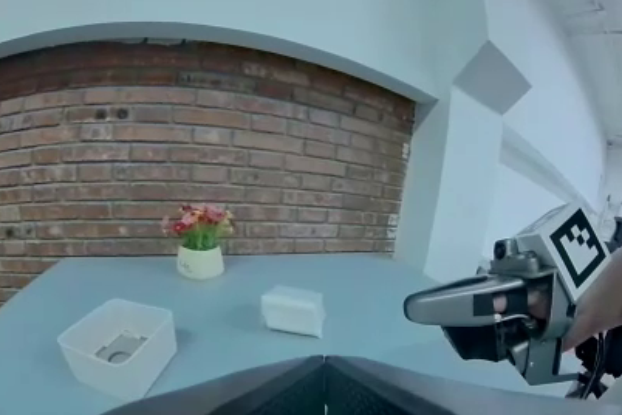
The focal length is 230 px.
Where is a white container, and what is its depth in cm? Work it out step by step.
Pixel: (290, 310)
Endpoints: (262, 305), (323, 315)
Size in the image = √((323 - 262)² + (315 - 305)²) = 62 px
Physical size ≈ 10.6 cm
Distance from the camera = focal length × physical size / size in the image = 230 × 10.6 / 62 = 39.3 cm
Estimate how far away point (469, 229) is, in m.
0.95
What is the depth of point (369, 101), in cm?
81.2
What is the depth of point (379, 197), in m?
0.95
